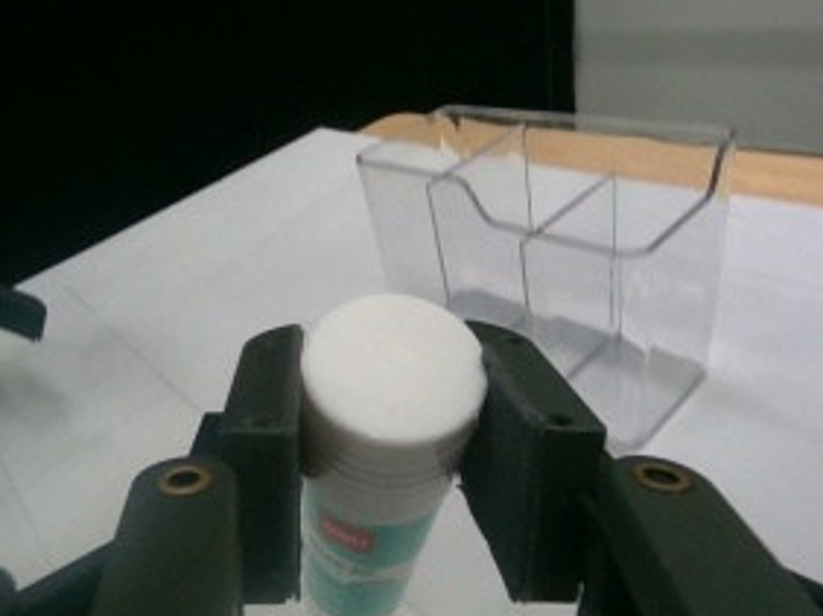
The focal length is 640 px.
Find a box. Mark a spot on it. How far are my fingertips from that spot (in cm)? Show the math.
Where the fingertips would meet: at (375, 378), depth ≈ 11.2 cm
Box: at (611, 226), depth ≈ 25.2 cm
Forward = object depth − fingertip depth = 25.2 − 11.2 = 14.0 cm
Right of the fingertips ≈ 10.5 cm
Down from the fingertips ≈ -5.2 cm
Total distance = √(forward² + right² + down²) = √(14.0² + 10.5² + (-5.2)²) = 18.3 cm
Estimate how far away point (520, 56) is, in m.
1.436
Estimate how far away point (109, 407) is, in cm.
35.1
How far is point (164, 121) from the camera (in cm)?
101.1
